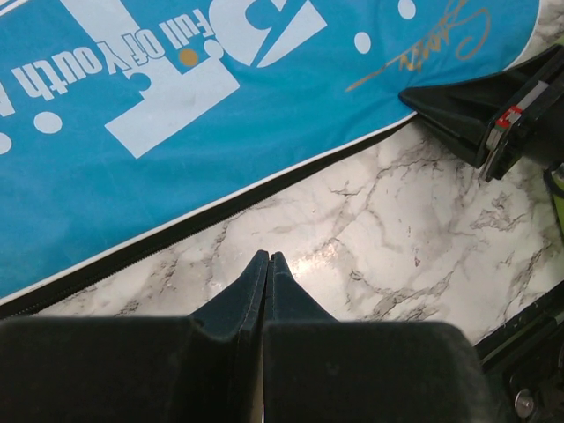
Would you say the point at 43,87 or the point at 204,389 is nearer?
the point at 204,389

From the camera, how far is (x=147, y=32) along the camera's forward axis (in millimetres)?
209

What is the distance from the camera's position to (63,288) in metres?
0.200

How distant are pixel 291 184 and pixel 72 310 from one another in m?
0.167

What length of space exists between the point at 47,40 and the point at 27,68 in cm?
2.0

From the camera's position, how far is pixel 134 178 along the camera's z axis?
207 mm

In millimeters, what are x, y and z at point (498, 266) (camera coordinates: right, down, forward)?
(228, 54, 365)

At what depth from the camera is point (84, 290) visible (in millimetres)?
210

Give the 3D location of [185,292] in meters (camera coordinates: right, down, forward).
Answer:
(-0.067, 0.052, 0.234)

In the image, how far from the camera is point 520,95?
24.4 centimetres

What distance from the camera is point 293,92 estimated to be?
0.811ft

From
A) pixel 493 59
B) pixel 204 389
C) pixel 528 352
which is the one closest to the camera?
pixel 204 389

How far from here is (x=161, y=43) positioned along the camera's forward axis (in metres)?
0.211

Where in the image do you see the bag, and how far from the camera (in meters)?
(220, 106), 0.222 meters

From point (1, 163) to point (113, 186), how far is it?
5.6 cm

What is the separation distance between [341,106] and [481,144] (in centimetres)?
11.2

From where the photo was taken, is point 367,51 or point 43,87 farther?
point 367,51

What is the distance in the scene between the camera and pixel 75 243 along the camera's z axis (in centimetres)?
19.6
